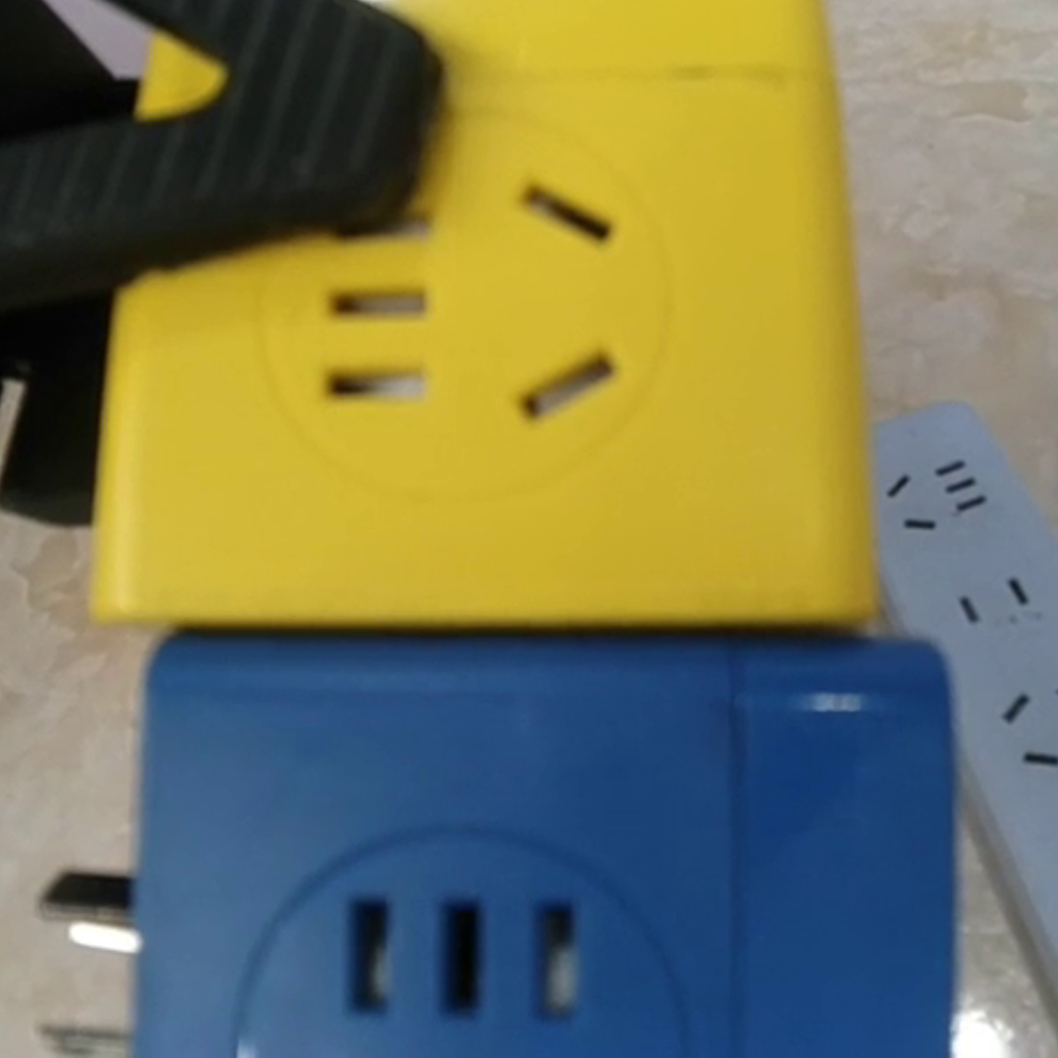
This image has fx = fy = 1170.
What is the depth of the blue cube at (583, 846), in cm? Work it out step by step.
True size ~ 5.5 cm
Edge pixels: (141, 846), (951, 846)
Size in the image = 951 - 141 = 810 px
Distance from the camera = focal length * true size / size in the image = 1170 * 5.5 / 810 = 7.9 cm
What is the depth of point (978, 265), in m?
0.37
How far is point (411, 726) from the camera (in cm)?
7.7
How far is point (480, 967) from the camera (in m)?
0.07
